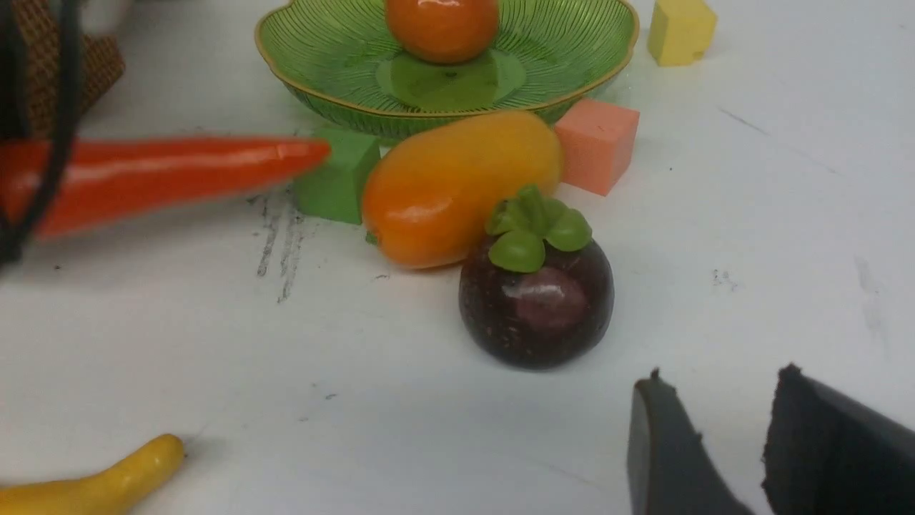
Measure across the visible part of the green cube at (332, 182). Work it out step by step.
True size ≈ 4.8 cm
Opposite edges: (322, 218), (348, 130)
Apparent size = √((348 - 322)² + (218 - 130)²) = 92 px
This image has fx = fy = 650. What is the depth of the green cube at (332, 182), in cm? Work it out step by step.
Depth = focal length × true size / apparent size = 650 × 4.8 / 92 = 33.9 cm
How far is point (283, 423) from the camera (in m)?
0.255
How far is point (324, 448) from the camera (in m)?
0.247
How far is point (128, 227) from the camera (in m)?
0.345
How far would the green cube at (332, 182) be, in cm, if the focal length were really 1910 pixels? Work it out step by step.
Depth = focal length × true size / apparent size = 1910 × 4.8 / 92 = 99.7 cm
